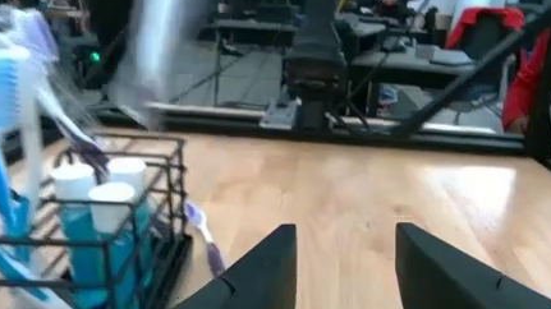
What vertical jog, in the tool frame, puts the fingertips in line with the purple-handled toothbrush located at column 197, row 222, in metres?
0.131 down
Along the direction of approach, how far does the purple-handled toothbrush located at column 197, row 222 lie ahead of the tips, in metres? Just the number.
0.256
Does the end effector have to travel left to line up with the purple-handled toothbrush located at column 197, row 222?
yes
